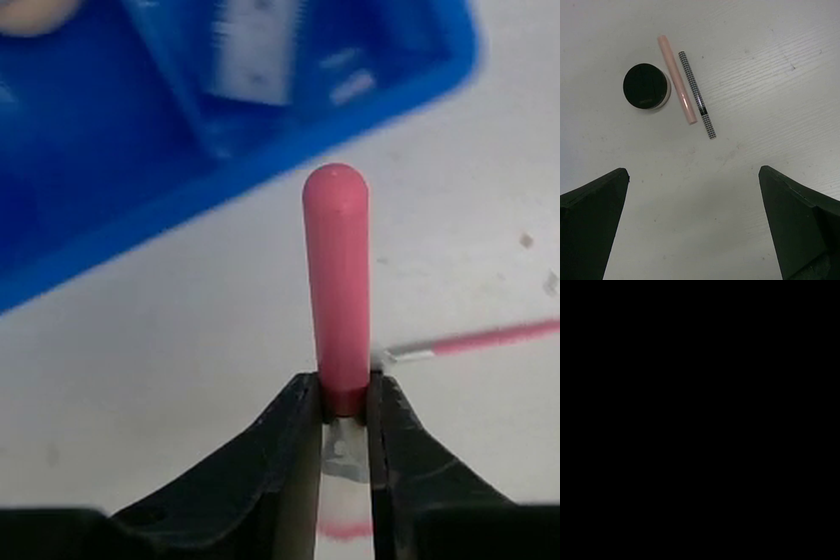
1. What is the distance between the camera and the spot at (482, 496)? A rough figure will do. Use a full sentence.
In this image, the depth of the spot at (482, 496) is roughly 77 millimeters.
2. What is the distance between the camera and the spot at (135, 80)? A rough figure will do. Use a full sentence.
In this image, the depth of the spot at (135, 80) is roughly 273 millimeters.
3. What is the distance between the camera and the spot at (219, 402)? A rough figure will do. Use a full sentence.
In this image, the depth of the spot at (219, 402) is roughly 328 millimeters.
